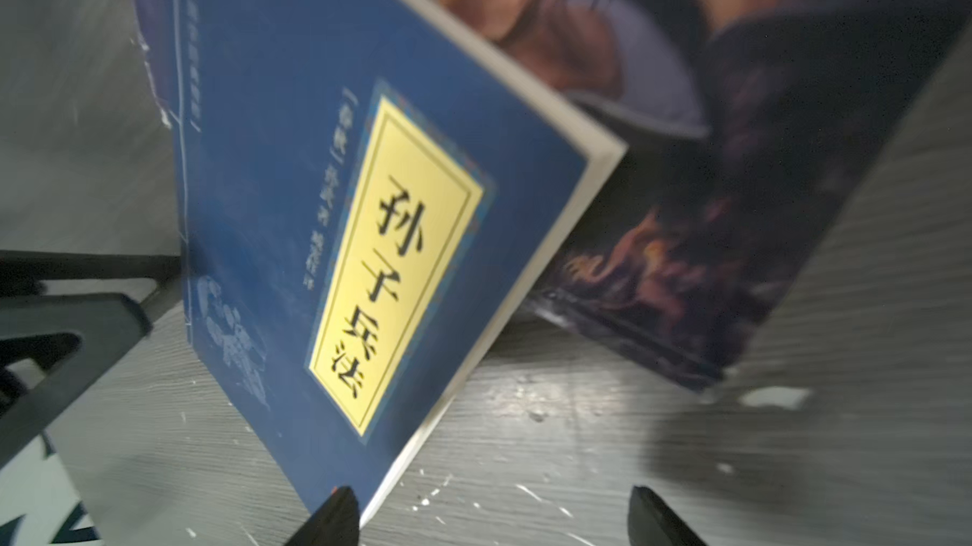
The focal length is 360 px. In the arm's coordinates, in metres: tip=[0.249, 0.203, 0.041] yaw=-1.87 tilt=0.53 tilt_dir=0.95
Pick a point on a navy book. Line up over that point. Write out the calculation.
Navy book: pixel (263, 157)
Going straight down, the gripper lands at: (533, 438)
Offset right in the image ~ -0.074 m
Offset up in the image ~ 0.082 m
Image right, in the arm's axes = (cos(yaw), sin(yaw)) = (cos(-1.87), sin(-1.87)) = (-0.295, -0.956)
Image up, in the arm's axes = (-sin(yaw), cos(yaw)) = (0.956, -0.295)
Move = offset right * image right + offset up * image up = -0.074 * (-0.295, -0.956) + 0.082 * (0.956, -0.295) = (0.100, 0.047) m
Target = tip + move = (0.249, 0.203) + (0.100, 0.047) = (0.349, 0.250) m
Distance to move = sqrt(0.100**2 + 0.047**2) = 0.110 m
Lined up before moving (within 0.02 m)? 0.110 >= 0.02, so no
